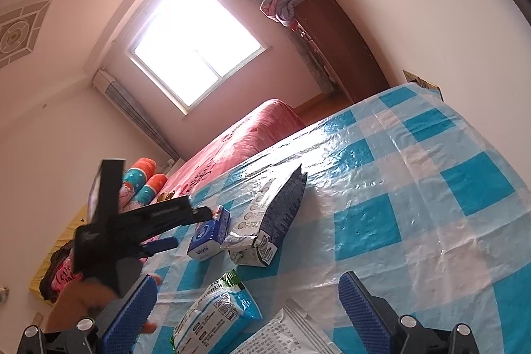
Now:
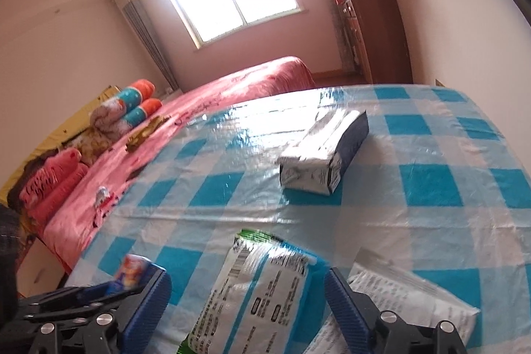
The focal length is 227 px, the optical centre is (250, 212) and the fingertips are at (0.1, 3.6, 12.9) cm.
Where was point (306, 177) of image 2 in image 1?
[246, 255]
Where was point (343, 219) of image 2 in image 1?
[277, 287]
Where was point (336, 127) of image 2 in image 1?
[268, 197]
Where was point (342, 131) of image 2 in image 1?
[268, 204]
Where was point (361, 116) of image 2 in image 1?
[293, 176]
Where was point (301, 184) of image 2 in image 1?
[245, 261]
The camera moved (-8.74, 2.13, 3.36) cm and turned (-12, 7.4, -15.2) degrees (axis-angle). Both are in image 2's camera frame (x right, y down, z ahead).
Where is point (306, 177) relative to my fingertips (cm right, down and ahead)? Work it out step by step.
Same point in image 1: (246, 255)
Lens distortion: small
With the camera's turn undone = (246, 255) rotated by (12, -7.4, 15.2) degrees = (212, 201)
Shift in x = 212 - 306 = -94 px
Pixels from centre = 212 - 250 = -38 px
Depth = (focal length × move right - pixels from centre × move ahead) / shift = (227 × (-8.74) - (-38) × 3.36) / (-94) = (-1983.98 - (-127.68)) / (-94) = -1856.3 / (-94) = 19.7 cm
Right of the camera ≈ 5.1 cm
Down from the camera ≈ -3.2 cm
From the fingertips = (right, down, depth) - fingertips = (5.1, -3.2, 19.7) - (0.1, 3.6, 12.9) = (5.0, -6.8, 6.8) cm
Would the fingertips close on that exact spot? no
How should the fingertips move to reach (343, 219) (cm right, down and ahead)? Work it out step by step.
Same point in image 1: (277, 287)
Lens distortion: small
With the camera's turn undone = (277, 287) rotated by (12, -7.4, 15.2) degrees = (234, 238)
Shift in x = 234 - 343 = -109 px
Pixels from centre = 234 - 250 = -16 px
Depth = (focal length × move right - pixels from centre × move ahead) / shift = (227 × (-8.74) - (-16) × 3.36) / (-109) = (-1983.98 - (-53.76)) / (-109) = -1930.22 / (-109) = 17.7 cm
Right of the camera ≈ 7.7 cm
Down from the camera ≈ 0.6 cm
From the fingertips = (right, down, depth) - fingertips = (7.7, 0.6, 17.7) - (0.1, 3.6, 12.9) = (7.6, -3.0, 4.8) cm
Would the fingertips close on that exact spot? no
